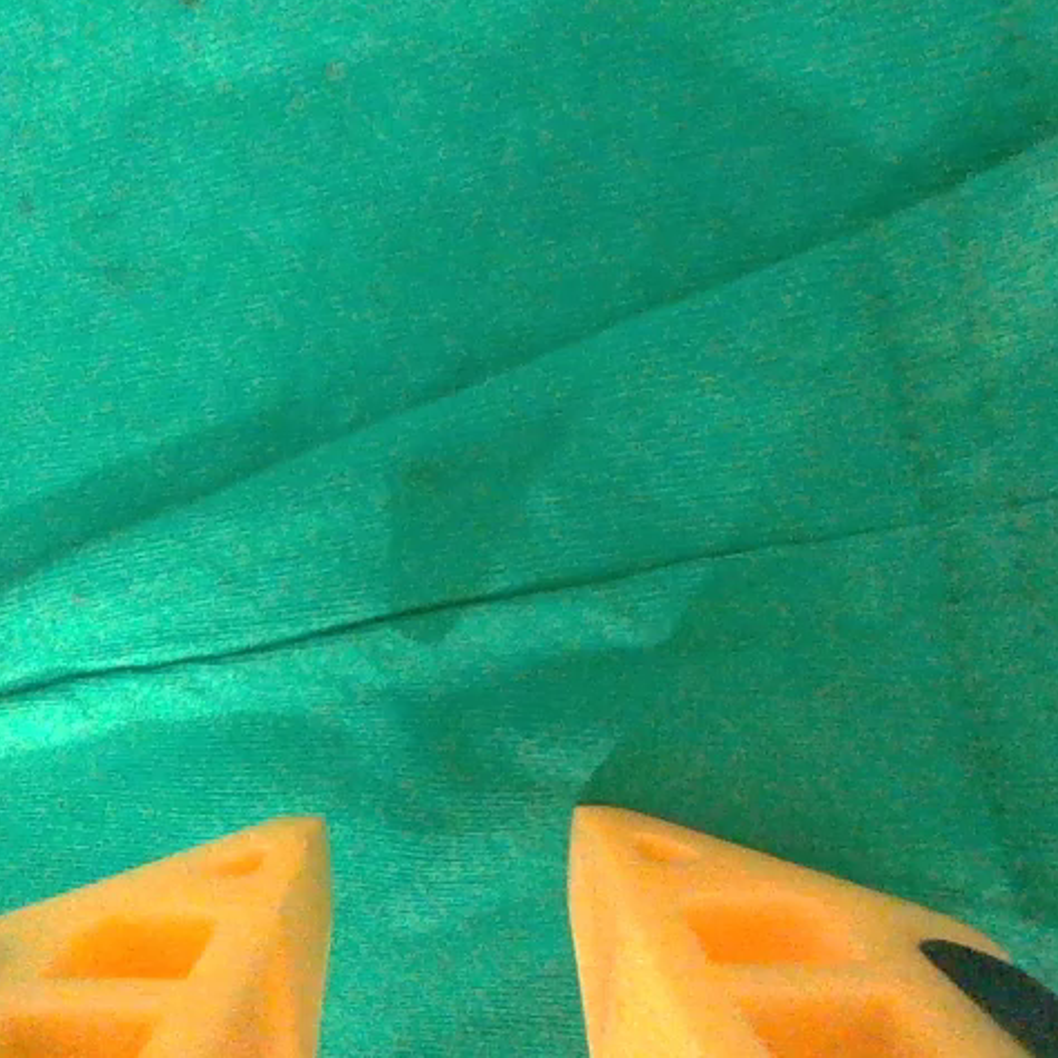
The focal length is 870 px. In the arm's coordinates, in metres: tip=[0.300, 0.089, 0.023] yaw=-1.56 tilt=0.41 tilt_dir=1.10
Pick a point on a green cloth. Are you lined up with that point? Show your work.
Green cloth: pixel (425, 416)
Going straight down, the gripper lands at: (477, 808)
Error right in the picture ≈ -0.005 m
Error up in the picture ≈ 0.046 m
Picture right, in the arm's axes = (cos(yaw), sin(yaw)) = (cos(-1.56), sin(-1.56)) = (0.011, -1.000)
Picture up, in the arm's axes = (-sin(yaw), cos(yaw)) = (1.000, 0.011)
Move = error right * picture right + error up * picture up = -0.005 * (0.011, -1.000) + 0.046 * (1.000, 0.011) = (0.046, 0.006) m
Goal = tip + move = (0.300, 0.089) + (0.046, 0.006) = (0.346, 0.095) m
Length of the move = sqrt(0.046^2 + 0.006^2) = 0.046 m
Lined up (within 0.02 m)? 0.046 >= 0.02, so no
